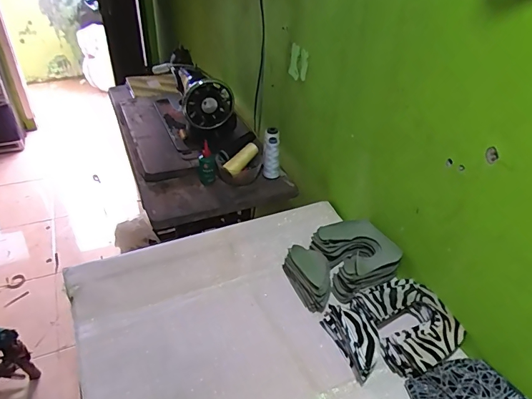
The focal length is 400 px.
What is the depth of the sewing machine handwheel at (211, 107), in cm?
106.7
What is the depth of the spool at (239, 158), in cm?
105.6
